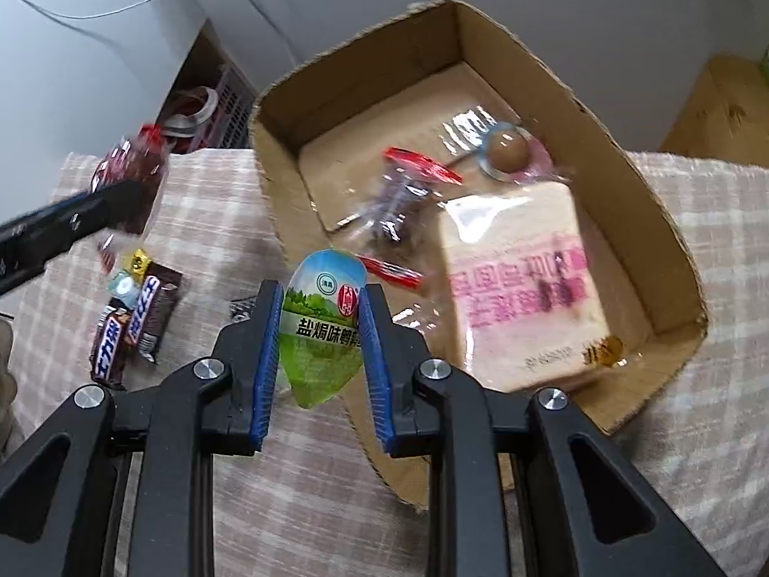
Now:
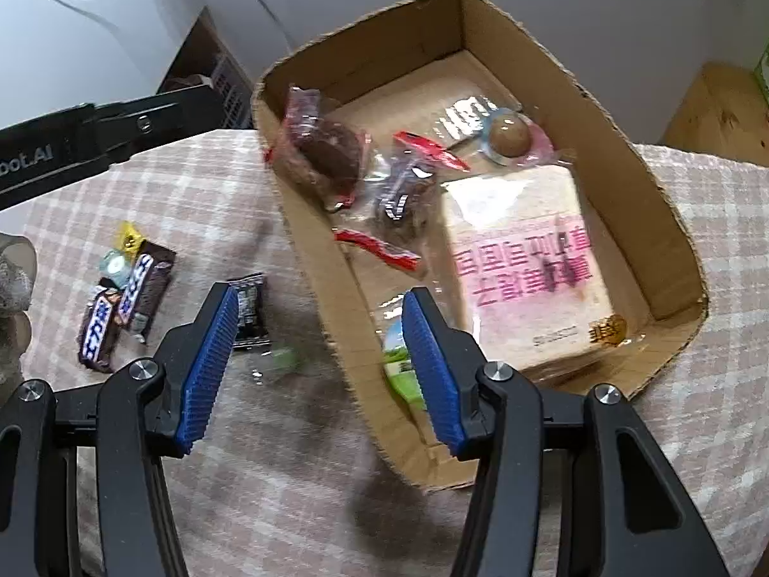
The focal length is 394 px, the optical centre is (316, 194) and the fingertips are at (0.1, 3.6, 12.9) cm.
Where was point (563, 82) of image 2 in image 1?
[561, 96]
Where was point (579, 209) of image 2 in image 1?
[577, 227]
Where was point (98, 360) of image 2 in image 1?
[110, 378]
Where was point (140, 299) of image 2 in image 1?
[148, 319]
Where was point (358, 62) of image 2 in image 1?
[355, 79]
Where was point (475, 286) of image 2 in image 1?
[470, 307]
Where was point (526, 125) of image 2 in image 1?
[525, 139]
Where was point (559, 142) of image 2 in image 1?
[558, 157]
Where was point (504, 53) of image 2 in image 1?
[502, 66]
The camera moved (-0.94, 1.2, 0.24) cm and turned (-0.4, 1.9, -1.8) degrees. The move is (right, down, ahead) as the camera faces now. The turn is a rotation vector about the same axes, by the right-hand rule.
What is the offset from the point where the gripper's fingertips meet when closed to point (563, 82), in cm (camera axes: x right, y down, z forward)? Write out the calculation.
Match in image 1: (561, 96)
Lens distortion: too large to triangulate
Depth: about 18.6 cm
Right of the camera: about 14.1 cm
Down from the camera: about -6.4 cm
Offset = (right, down, depth) - fingertips = (14.1, -6.4, 18.6) - (0.1, 3.6, 12.9) = (14.0, -10.0, 5.7) cm
Between the fingers? no
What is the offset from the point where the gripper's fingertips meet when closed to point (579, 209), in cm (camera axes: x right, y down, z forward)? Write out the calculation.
Match in image 1: (577, 227)
Lens distortion: too large to triangulate
Depth: about 17.3 cm
Right of the camera: about 13.8 cm
Down from the camera: about 0.8 cm
Offset = (right, down, depth) - fingertips = (13.8, 0.8, 17.3) - (0.1, 3.6, 12.9) = (13.7, -2.8, 4.4) cm
Between the fingers? no
